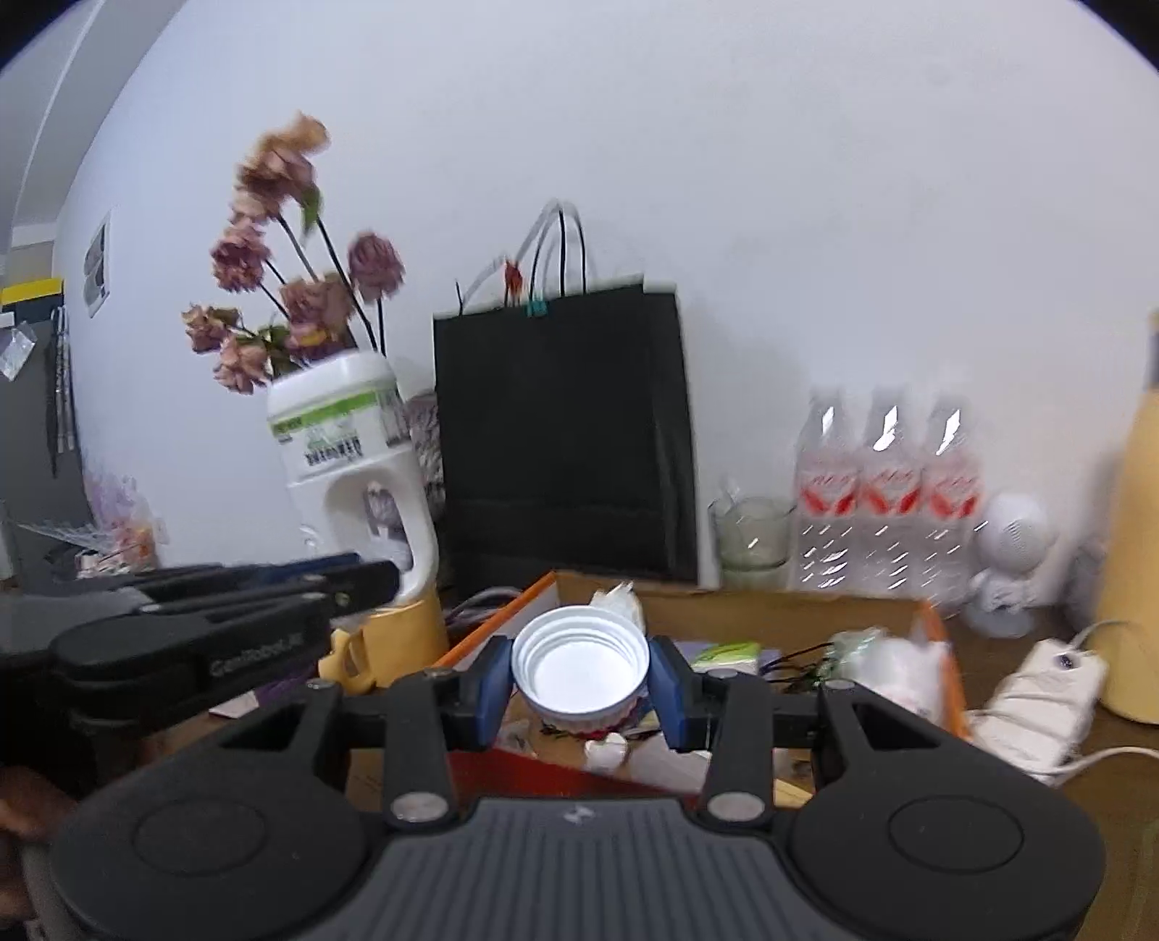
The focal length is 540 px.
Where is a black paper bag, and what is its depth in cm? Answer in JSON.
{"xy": [561, 435], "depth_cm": 50.5}
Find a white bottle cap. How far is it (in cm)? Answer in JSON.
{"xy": [579, 669], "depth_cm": 13.5}
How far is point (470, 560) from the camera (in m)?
0.593
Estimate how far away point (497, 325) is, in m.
0.508
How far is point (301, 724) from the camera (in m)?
0.072
